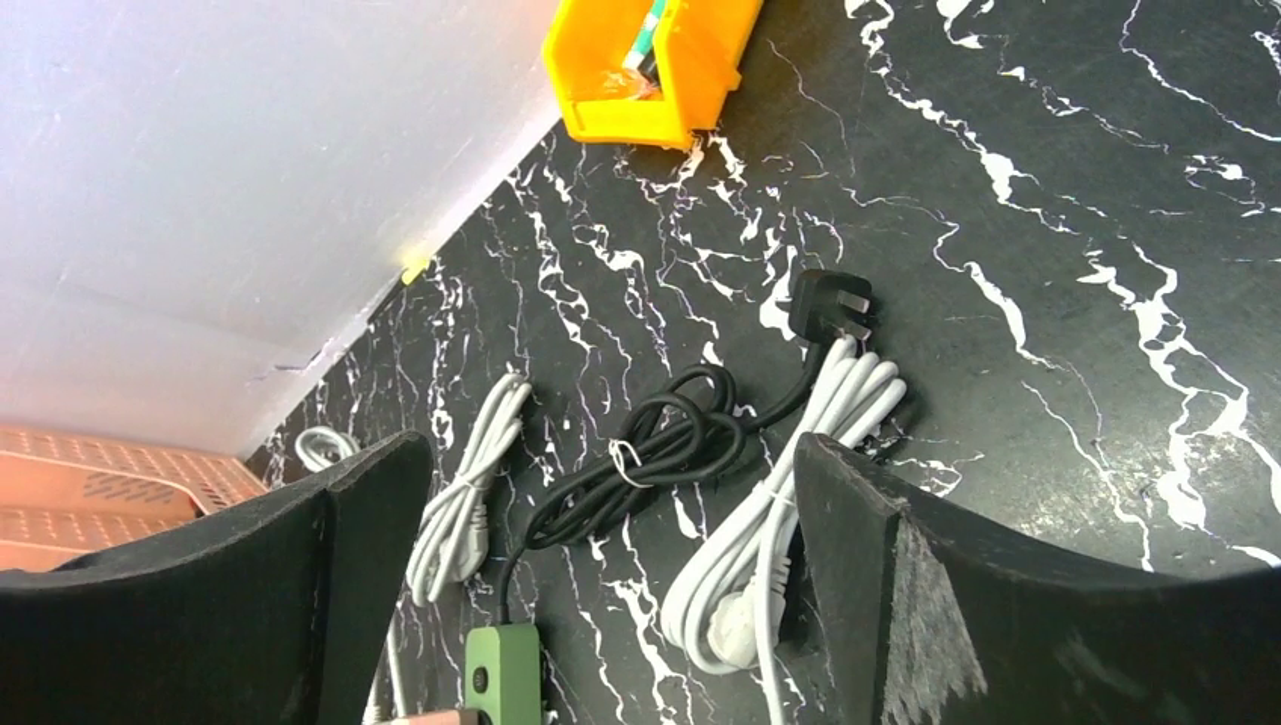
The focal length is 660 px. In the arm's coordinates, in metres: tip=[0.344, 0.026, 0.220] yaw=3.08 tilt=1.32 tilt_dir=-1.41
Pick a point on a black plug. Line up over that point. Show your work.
Black plug: at (830, 308)
Where the gripper would land: (915, 528)
Error right in the image: about -0.014 m
Error up in the image: about 0.103 m
Image right, in the arm's axes = (cos(yaw), sin(yaw)) = (cos(3.08), sin(3.08)) = (-0.998, 0.062)
Image up, in the arm's axes = (-sin(yaw), cos(yaw)) = (-0.062, -0.998)
Move = error right * image right + error up * image up = -0.014 * (-0.998, 0.062) + 0.103 * (-0.062, -0.998) = (0.008, -0.104) m
New position = tip + move = (0.344, 0.026) + (0.008, -0.104) = (0.352, -0.078) m
Distance to move = sqrt(0.008^2 + (-0.104)^2) = 0.104 m
Already lined up (within 0.02 m)? 0.104 >= 0.02, so no
